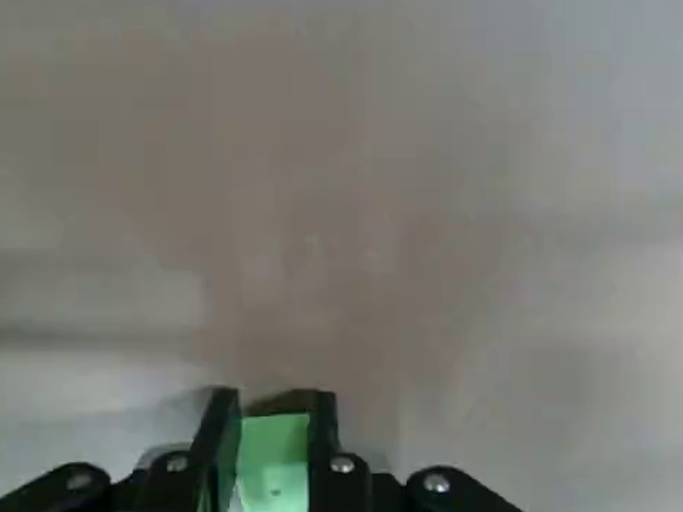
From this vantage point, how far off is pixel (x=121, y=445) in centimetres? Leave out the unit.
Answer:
16
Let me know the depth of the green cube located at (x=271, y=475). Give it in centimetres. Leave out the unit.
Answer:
15
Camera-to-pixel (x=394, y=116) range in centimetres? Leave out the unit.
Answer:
13
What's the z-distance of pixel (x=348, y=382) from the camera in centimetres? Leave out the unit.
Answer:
15
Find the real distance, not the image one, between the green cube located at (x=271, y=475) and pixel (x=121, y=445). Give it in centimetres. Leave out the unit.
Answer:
5
